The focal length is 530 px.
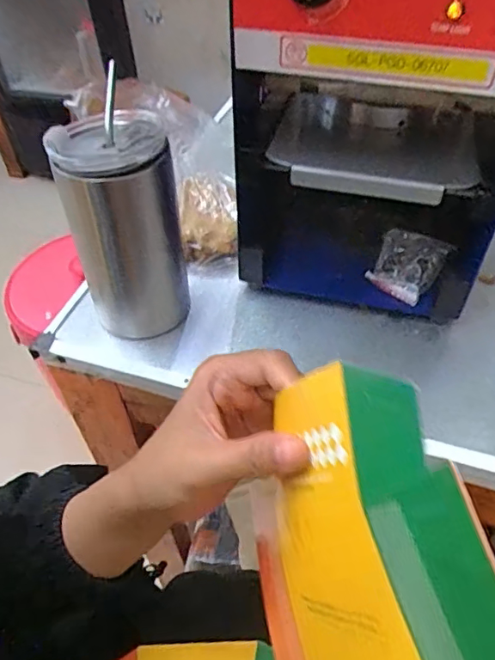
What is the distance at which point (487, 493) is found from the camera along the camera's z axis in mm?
391

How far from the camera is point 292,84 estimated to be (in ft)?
1.257

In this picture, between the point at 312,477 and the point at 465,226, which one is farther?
the point at 465,226

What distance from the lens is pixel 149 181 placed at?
0.370 metres

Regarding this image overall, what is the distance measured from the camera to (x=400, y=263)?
18.79 inches

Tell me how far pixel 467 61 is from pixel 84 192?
0.261 m

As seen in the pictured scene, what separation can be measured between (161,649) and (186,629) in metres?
0.023

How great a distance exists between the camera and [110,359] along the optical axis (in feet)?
1.515

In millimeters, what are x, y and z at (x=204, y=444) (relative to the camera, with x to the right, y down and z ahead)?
(-20, 53, 245)

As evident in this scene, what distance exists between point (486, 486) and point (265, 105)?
1.107 feet

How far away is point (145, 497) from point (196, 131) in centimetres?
40.2

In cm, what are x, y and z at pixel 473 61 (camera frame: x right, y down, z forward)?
(13.5, -16.1, 31.7)

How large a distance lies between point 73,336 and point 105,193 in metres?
0.164

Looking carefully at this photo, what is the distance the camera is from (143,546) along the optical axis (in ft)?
1.052

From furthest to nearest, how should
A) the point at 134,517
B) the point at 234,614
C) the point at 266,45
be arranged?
the point at 234,614 → the point at 266,45 → the point at 134,517

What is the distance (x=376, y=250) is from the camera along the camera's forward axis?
0.486m

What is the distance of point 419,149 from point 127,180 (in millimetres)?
251

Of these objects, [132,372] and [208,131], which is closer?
[132,372]

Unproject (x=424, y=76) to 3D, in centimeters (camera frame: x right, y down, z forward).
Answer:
(11.0, -15.8, 33.0)

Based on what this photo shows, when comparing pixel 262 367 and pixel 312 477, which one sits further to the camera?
pixel 262 367

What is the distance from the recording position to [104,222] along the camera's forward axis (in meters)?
0.398

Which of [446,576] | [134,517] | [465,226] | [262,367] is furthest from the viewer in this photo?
[465,226]

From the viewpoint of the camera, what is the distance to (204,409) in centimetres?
25.5
